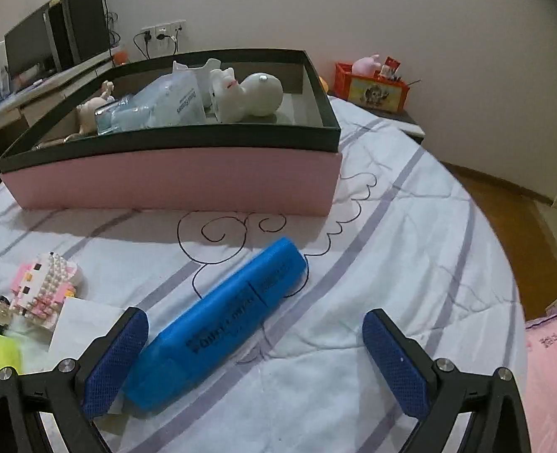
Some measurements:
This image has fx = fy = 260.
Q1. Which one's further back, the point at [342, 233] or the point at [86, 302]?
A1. As for the point at [342, 233] and the point at [86, 302], the farther away is the point at [342, 233].

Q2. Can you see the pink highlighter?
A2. no

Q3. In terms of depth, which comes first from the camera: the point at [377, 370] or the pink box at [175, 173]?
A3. Between the point at [377, 370] and the pink box at [175, 173], the one more in the foreground is the point at [377, 370].

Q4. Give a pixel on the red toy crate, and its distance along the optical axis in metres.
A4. [374, 88], 0.966 m

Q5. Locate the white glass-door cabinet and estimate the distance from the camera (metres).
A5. The camera can't see the white glass-door cabinet from here.

